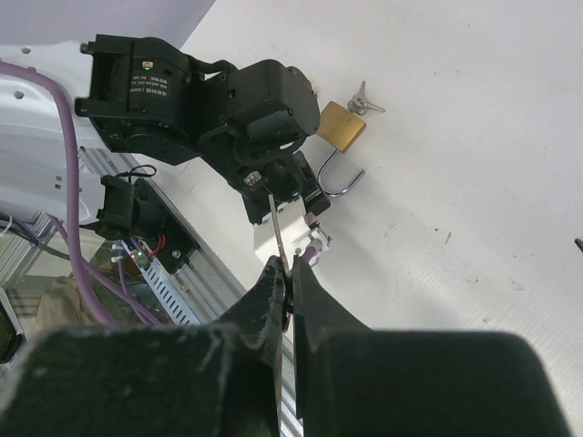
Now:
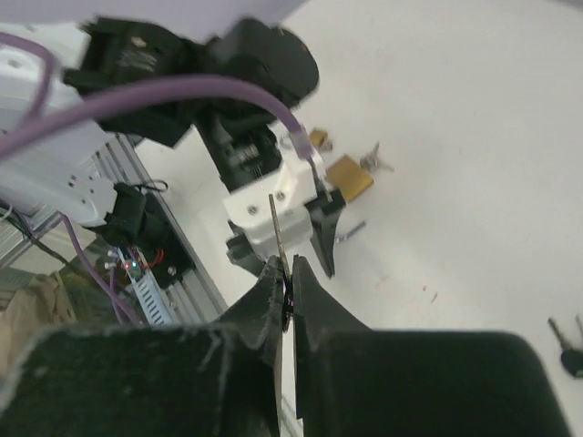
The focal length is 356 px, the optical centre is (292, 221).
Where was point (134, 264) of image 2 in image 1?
[140, 253]
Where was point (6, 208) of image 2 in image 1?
[7, 219]
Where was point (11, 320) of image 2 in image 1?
[43, 323]
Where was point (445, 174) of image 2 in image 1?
[443, 101]
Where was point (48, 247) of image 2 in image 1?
[58, 250]
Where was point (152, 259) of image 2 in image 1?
[155, 246]
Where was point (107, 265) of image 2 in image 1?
[113, 259]
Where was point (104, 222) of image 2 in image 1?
[96, 219]
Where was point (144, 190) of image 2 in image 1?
[134, 178]
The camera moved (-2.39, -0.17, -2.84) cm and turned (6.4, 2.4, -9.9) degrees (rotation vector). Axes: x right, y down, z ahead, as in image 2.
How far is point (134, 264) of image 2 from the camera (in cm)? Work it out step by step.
Same point in image 1: (140, 253)
Lens distortion: small
Without the rotation = (140, 253) rotated by (-6.4, -2.4, 9.9) degrees = (113, 265)
Disparity in x = 113 - 134 = -21 px
Pixels from centre = 113 - 292 = -179 px
Depth = (focal length · move right - pixels from centre · move ahead) / disparity = (356 · (-2.39) - (-179) · (-2.84)) / (-21) = (-850.84 - 508.36) / (-21) = -1359.2 / (-21) = 64.7 cm
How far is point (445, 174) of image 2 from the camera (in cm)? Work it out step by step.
Same point in image 1: (443, 101)
Lens distortion: small
Without the rotation = (443, 101) rotated by (-6.4, -2.4, 9.9) degrees = (436, 170)
Disparity in x = 436 - 445 = -9 px, too small to triangulate
Depth by eye ≈ 50.5 cm
